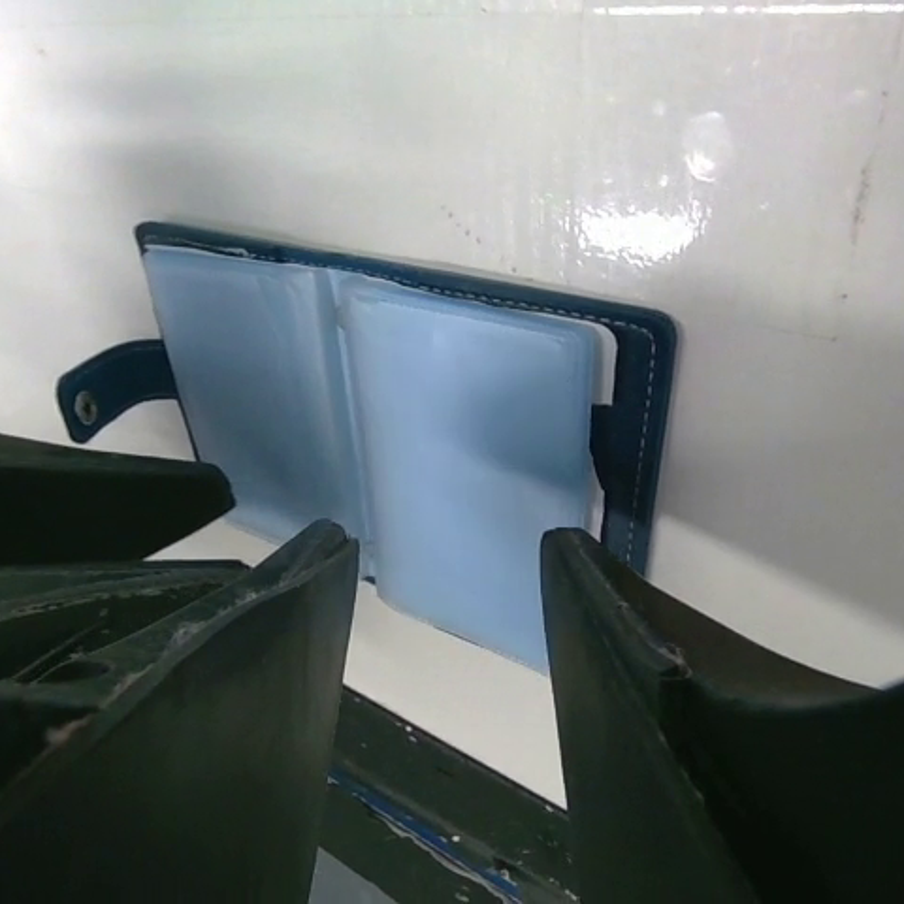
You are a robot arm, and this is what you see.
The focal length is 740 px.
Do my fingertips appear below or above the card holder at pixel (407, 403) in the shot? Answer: below
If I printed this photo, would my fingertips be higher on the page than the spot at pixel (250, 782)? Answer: yes
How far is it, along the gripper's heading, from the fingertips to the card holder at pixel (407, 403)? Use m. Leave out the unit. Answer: 0.039
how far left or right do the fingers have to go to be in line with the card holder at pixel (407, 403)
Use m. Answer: left: 0.010
